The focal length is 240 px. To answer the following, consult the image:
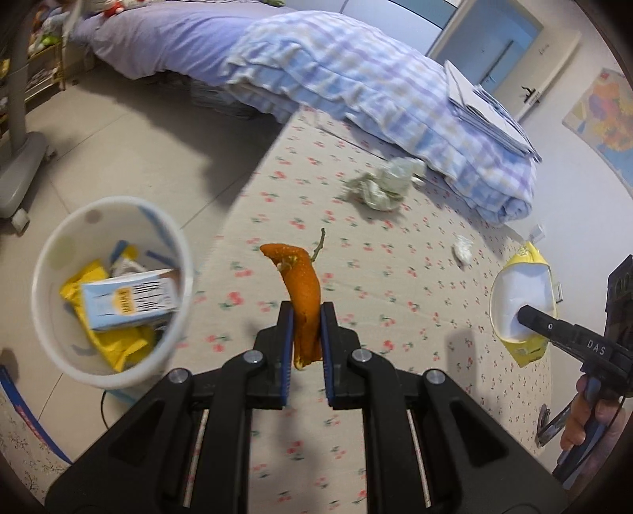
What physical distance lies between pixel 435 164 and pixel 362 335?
1.003ft

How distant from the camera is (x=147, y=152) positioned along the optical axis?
0.59 meters

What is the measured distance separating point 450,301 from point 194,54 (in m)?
0.79

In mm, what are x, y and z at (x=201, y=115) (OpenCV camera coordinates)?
(-394, -498, 748)

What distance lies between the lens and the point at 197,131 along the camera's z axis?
701 millimetres

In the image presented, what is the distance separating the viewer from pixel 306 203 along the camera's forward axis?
0.27 m

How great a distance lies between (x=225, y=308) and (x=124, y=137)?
0.80 meters

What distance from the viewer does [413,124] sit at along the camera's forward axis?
0.34 metres

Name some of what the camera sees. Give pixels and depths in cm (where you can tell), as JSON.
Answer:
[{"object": "small white tissue", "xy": [462, 249], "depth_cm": 32.5}, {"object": "white trash bin", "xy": [52, 316]}, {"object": "folded checked blanket", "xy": [376, 87], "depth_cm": 33.9}, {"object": "crumpled paper wad", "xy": [384, 184], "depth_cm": 28.4}, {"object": "cherry-print mattress", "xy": [396, 301], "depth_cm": 24.9}, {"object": "orange peel", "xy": [303, 293], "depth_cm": 11.3}]

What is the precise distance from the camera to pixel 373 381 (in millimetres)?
63

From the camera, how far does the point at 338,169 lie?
1.062 feet

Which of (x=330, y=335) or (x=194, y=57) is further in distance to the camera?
(x=194, y=57)

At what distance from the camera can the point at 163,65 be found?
50.4cm

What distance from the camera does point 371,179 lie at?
28.1cm

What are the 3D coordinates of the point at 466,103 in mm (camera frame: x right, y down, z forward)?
(280, -256, 301)

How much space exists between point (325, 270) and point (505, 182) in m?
0.39

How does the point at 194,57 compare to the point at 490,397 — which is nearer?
the point at 490,397

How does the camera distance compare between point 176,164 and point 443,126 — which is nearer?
point 443,126
